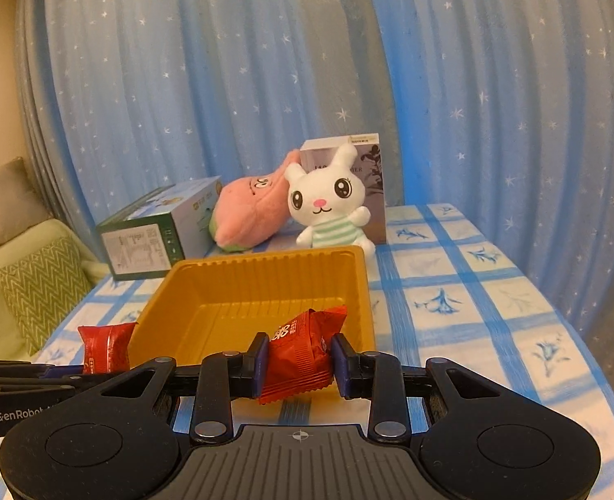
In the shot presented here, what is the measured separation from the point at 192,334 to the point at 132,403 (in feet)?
1.181

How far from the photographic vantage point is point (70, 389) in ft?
0.352

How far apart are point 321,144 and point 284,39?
1.266 feet

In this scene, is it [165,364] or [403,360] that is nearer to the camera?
[165,364]

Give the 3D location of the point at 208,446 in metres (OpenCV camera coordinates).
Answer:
(-0.019, 0.039, 0.050)

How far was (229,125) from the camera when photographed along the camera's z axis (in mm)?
788

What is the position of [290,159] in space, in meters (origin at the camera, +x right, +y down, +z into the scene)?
(-0.028, -0.160, 0.529)

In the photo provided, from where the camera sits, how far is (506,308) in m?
0.338

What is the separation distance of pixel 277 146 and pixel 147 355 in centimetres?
63.2

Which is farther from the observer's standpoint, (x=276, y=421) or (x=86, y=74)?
(x=86, y=74)

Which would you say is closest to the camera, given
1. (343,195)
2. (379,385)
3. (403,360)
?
(379,385)

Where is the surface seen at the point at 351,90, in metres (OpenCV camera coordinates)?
(0.096, -0.343, 0.591)

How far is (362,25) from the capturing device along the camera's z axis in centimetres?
53.0

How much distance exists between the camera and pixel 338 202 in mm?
445

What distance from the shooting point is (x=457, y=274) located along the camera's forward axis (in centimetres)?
42.4

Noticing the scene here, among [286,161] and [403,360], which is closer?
[403,360]

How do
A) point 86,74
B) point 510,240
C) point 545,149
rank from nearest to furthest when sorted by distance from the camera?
1. point 545,149
2. point 510,240
3. point 86,74

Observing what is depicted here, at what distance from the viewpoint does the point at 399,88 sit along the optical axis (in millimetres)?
619

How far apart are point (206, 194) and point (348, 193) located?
34.5 centimetres

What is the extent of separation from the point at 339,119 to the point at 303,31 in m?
0.226

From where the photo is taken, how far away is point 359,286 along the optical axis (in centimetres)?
32.9

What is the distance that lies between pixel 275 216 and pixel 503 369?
45.2cm

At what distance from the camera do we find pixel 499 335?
0.303 meters
